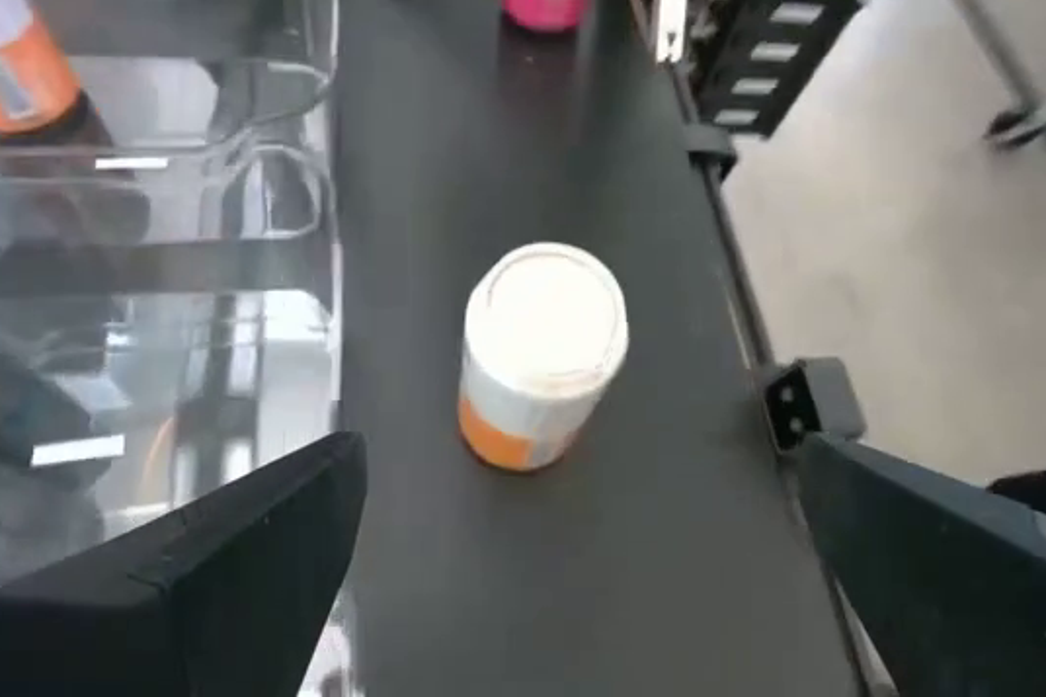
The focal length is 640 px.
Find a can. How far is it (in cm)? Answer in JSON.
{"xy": [545, 358], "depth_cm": 24.1}
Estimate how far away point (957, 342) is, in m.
1.509
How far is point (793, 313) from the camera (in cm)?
147.1
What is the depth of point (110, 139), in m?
0.383
